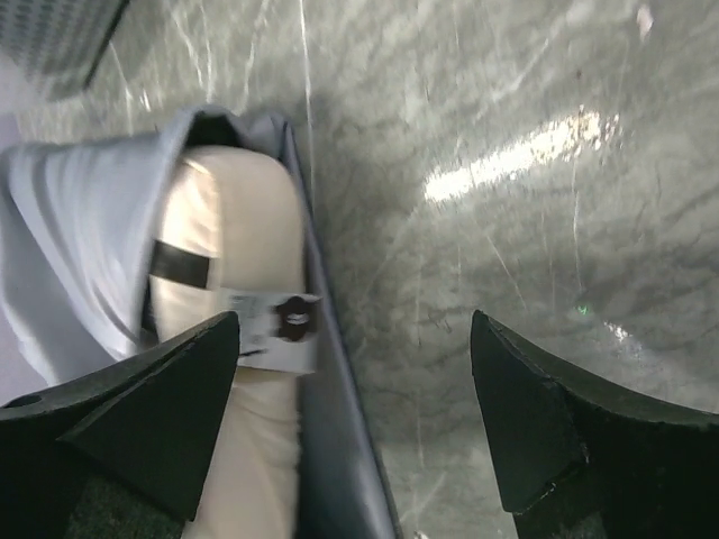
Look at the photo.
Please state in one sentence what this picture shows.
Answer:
The picture shows two dark gripper fingers above a scratched grey surface, with a beige item partly enclosed in grey material on the left.
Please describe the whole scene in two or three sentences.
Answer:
A grey, mottled surface with pale scratches and a bright reflection fills much of the view. On the left, a beige item with a black band and a light patch bearing a dark shape sits within grey material, and part of a grey, textured object is visible in the upper left corner. Two dark gripper fingers extend into the view from the lower edge.
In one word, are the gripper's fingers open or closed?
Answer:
Open
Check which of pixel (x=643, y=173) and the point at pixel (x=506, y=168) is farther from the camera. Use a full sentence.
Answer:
Between pixel (x=643, y=173) and the point at pixel (x=506, y=168), the more distant from the lens is the point at pixel (x=506, y=168).
